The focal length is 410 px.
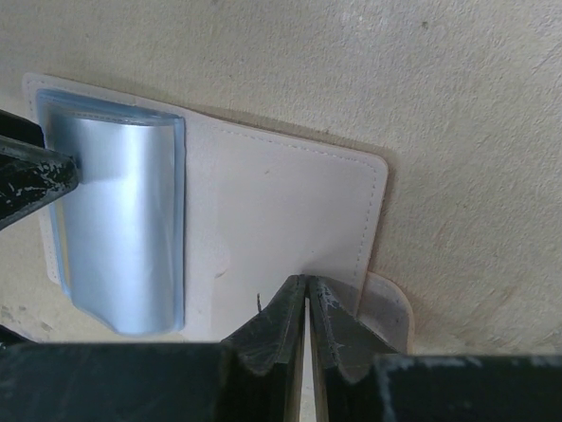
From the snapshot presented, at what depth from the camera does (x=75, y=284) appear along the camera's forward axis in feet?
0.600

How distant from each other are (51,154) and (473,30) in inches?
5.35

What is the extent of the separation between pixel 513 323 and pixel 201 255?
117mm

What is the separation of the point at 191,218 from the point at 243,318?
0.151 feet

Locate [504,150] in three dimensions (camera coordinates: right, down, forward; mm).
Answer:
(63, -17, 111)

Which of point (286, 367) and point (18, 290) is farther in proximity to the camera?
point (18, 290)

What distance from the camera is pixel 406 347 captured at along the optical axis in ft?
0.468

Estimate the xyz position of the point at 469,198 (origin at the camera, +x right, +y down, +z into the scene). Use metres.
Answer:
(0.056, -0.004, 0.119)

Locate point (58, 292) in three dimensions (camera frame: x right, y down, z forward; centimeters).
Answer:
(-12.3, 4.5, 23.4)

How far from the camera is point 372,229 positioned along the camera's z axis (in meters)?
0.135

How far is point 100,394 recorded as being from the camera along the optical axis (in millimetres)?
32

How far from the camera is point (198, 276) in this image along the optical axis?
0.574 ft

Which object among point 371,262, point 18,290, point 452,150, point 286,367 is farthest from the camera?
point 18,290

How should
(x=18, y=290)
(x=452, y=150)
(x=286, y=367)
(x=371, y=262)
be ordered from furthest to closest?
(x=18, y=290)
(x=371, y=262)
(x=452, y=150)
(x=286, y=367)

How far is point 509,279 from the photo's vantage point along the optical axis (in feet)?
0.398

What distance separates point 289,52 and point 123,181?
0.075m

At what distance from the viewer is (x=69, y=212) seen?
170 mm

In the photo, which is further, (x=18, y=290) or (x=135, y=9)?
(x=18, y=290)

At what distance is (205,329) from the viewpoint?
183 mm

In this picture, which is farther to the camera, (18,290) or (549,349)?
(18,290)

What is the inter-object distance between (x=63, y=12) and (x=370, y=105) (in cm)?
12.8

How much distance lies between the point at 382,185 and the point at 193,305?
100 millimetres

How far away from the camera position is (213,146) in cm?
15.2
